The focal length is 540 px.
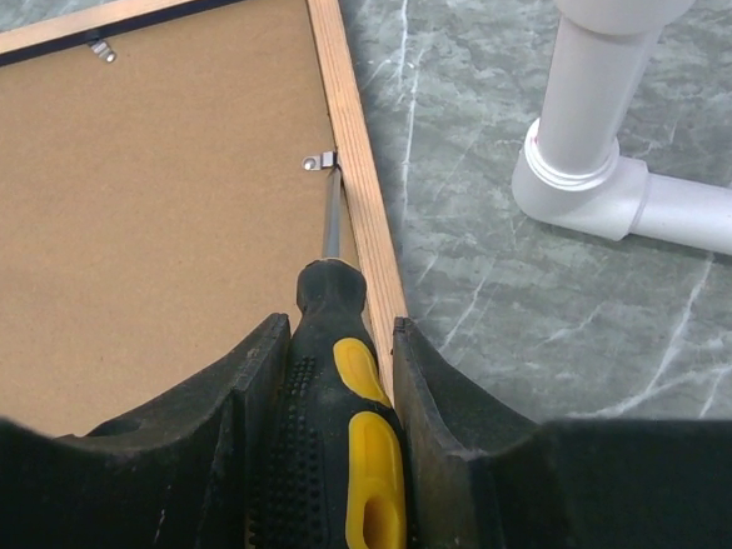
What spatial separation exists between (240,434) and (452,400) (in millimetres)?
36

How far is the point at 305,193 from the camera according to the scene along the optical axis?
253mm

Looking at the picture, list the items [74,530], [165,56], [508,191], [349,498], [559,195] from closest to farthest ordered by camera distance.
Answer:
[74,530] → [349,498] → [559,195] → [508,191] → [165,56]

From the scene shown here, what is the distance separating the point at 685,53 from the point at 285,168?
7.80 inches

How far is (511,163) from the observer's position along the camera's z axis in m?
0.250

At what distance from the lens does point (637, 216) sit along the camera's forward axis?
209mm

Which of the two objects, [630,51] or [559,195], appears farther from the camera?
[559,195]

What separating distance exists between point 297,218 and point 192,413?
0.572 feet

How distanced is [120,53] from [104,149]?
6.1cm

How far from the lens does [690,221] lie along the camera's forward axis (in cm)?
20.7

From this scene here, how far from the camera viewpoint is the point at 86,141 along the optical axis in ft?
0.907

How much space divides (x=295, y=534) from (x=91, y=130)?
0.843 feet

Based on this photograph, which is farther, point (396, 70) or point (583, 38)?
point (396, 70)

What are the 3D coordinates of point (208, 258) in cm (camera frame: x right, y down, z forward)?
(-7.2, -0.8, 24.8)

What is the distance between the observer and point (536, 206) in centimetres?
21.6

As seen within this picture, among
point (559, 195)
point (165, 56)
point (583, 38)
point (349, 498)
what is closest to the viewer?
point (349, 498)

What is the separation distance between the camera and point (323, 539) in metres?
0.090

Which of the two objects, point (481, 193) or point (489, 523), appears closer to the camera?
point (489, 523)

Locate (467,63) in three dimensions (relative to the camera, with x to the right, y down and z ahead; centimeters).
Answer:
(5.1, -10.6, 27.0)

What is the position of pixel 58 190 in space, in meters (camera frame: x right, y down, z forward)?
(-0.155, -0.042, 0.269)

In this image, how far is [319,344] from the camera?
4.82 inches

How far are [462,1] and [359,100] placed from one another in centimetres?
8.3

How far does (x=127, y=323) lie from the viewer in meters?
0.243
